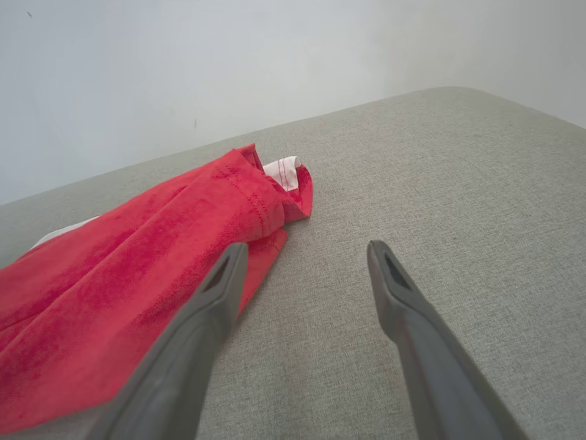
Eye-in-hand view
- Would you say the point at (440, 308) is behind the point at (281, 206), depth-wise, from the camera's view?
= No.
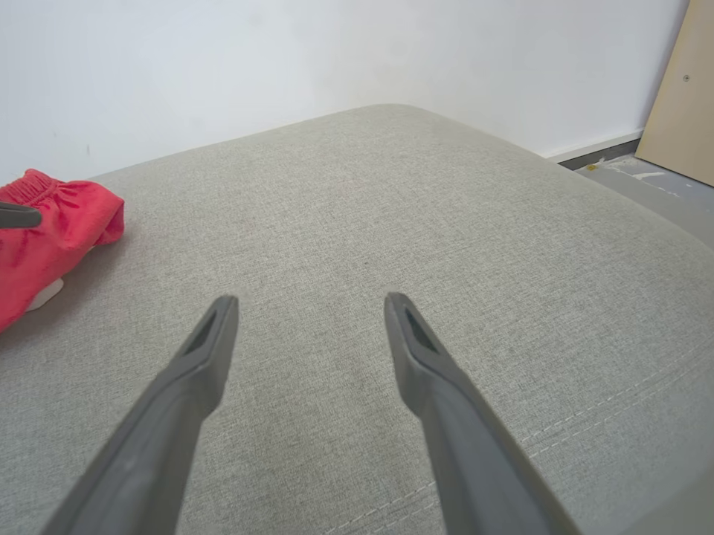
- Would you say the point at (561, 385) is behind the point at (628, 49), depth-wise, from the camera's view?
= No.
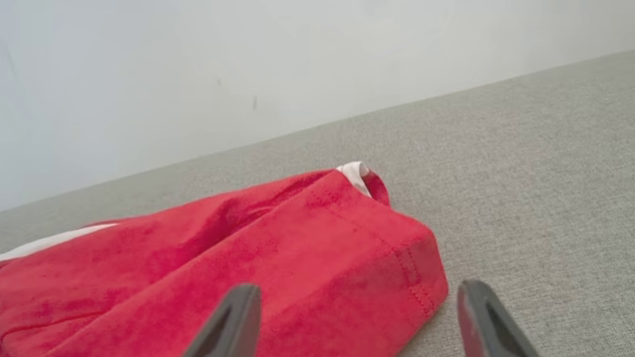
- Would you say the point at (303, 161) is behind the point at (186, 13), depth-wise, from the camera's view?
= No.
